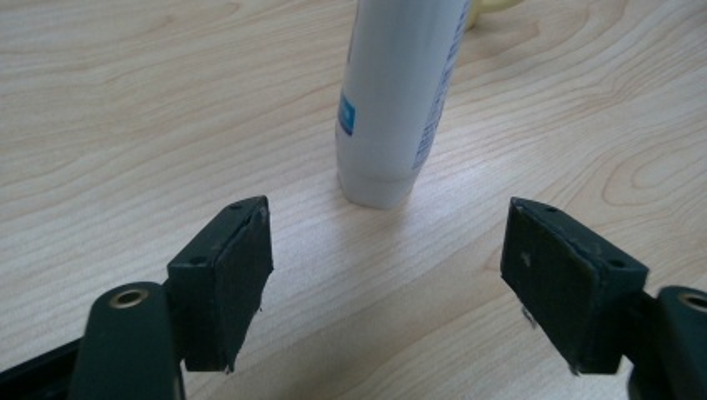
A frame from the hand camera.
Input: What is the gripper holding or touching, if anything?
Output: Nothing; it is open and empty.
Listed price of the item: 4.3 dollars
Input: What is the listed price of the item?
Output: The listed price is 4.3 dollars.
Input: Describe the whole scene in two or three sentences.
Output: A white container with a blue label patch and printed text down one side stands on a light wood-grain surface. Two dark gripper fingers reach in from the lower left and lower right, open on either side of the space in front of it. Part of a pale yellow object shows at the top edge.
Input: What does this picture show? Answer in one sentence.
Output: It shows an open two-fingered gripper in front of a white container standing on a light wooden surface.
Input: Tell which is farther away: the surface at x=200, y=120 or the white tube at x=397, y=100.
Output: The surface at x=200, y=120
